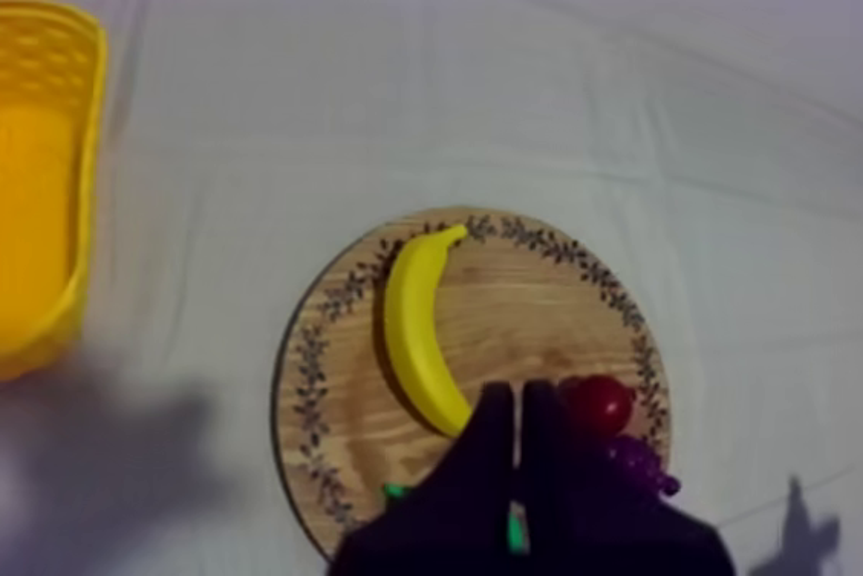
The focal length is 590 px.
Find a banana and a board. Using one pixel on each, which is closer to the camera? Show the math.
Banana: at (415, 325), depth ≈ 38.8 cm
Board: at (516, 293), depth ≈ 47.4 cm
Comparison: 38.8 < 47.4
Closer to the camera: banana
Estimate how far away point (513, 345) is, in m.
0.463
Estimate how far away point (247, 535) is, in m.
0.337
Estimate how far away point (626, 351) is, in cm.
50.3
